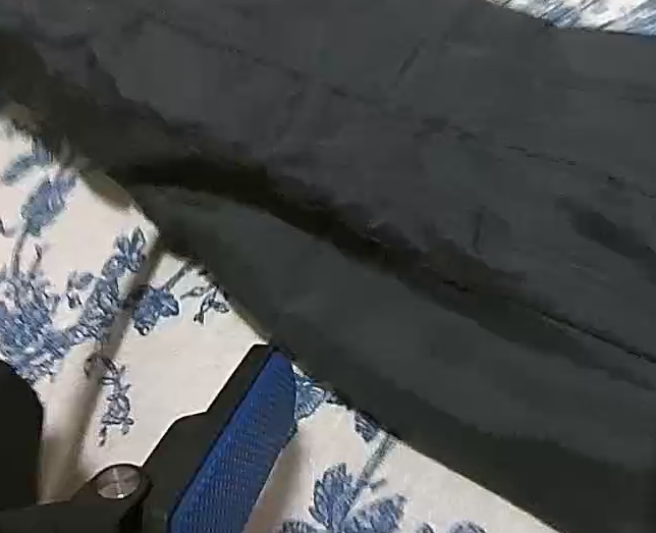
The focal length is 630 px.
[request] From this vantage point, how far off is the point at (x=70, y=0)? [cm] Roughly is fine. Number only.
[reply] 17
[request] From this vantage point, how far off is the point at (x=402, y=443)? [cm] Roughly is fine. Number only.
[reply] 13
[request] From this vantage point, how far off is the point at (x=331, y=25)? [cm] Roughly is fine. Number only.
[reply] 16
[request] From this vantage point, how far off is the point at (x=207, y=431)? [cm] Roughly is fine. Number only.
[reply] 9
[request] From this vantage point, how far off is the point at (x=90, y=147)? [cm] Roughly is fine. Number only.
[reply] 17
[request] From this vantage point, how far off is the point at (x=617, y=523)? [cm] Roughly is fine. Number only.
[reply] 10
